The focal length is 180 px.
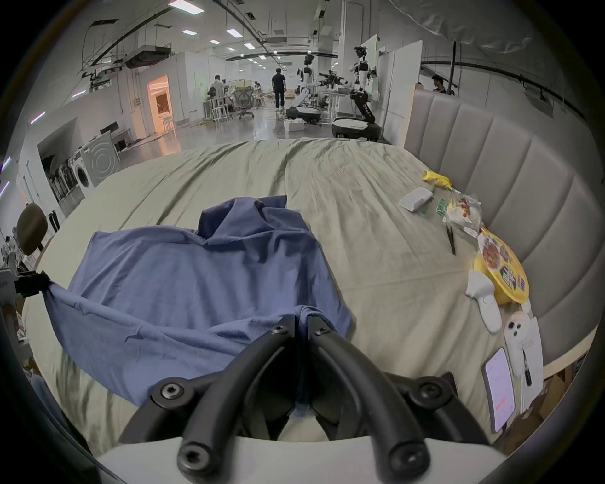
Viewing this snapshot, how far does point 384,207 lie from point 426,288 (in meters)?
0.217

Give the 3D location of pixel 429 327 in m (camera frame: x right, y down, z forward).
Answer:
(0.188, 0.126, 0.203)

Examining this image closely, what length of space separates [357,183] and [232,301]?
1.387 feet

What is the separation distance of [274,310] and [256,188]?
318 mm

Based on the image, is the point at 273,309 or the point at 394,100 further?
the point at 394,100

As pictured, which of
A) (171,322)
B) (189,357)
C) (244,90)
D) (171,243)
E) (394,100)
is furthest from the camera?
(244,90)

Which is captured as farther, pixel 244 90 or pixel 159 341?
pixel 244 90

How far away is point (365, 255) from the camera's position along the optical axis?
0.295 m

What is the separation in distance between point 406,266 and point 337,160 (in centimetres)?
44.7

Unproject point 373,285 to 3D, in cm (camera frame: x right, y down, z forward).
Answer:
(10.8, 6.6, 25.5)

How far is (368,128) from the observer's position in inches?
81.16

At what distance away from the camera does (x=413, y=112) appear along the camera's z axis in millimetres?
616

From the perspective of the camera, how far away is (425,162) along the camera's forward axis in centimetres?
62.8

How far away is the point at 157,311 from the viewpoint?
0.196 metres

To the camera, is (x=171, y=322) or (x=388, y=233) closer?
(x=171, y=322)

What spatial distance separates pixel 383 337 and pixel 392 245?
0.574ft

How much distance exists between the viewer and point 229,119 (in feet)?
13.396

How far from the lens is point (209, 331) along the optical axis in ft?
0.586

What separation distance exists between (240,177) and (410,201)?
0.470 metres

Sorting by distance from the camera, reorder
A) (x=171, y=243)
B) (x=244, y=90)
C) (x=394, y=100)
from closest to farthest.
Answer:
(x=171, y=243)
(x=394, y=100)
(x=244, y=90)

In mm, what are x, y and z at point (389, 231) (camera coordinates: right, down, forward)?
(177, -23, 338)

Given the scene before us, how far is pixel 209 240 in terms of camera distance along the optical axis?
279 mm

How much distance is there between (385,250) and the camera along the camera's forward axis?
302mm
